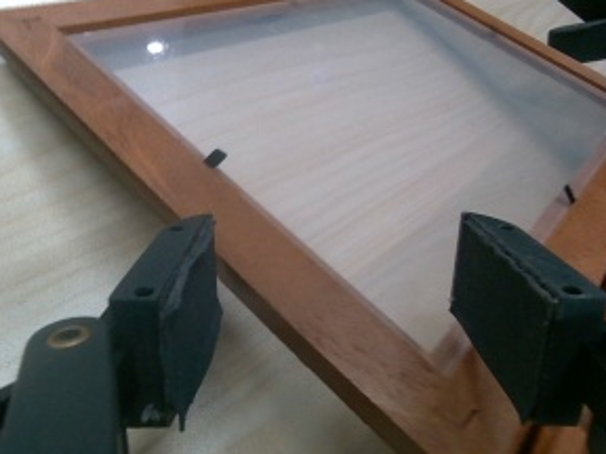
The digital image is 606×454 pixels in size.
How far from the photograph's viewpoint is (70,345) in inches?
2.44

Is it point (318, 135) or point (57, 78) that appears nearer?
point (57, 78)

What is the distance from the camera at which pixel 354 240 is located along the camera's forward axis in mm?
170

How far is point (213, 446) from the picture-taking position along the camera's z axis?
0.114 meters

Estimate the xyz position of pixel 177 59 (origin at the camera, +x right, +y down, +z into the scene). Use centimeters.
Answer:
(-5.2, -7.0, 18.7)

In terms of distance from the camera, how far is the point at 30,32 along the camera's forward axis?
147 millimetres

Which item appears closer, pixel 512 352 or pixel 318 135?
pixel 512 352

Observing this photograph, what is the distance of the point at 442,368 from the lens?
90 mm

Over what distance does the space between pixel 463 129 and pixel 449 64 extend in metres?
0.063

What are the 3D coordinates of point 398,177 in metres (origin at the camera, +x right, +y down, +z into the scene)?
(0.042, -0.022, 0.202)

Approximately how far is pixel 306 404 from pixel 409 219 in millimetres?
91

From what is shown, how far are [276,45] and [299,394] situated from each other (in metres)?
0.165

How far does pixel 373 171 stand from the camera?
197mm

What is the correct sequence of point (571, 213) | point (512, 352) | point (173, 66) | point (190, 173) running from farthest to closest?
1. point (173, 66)
2. point (571, 213)
3. point (190, 173)
4. point (512, 352)

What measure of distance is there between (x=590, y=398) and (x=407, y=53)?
9.49 inches

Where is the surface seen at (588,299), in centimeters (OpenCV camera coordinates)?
(4.1, 1.0, 6.6)

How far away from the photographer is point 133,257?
0.436ft

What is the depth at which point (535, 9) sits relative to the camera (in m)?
0.429

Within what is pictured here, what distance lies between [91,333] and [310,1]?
241 mm

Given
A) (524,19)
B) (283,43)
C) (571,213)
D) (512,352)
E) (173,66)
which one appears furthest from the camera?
(524,19)

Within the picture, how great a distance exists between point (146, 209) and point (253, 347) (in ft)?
0.181

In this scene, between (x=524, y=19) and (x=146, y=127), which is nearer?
(x=146, y=127)

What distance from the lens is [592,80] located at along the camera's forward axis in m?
0.277
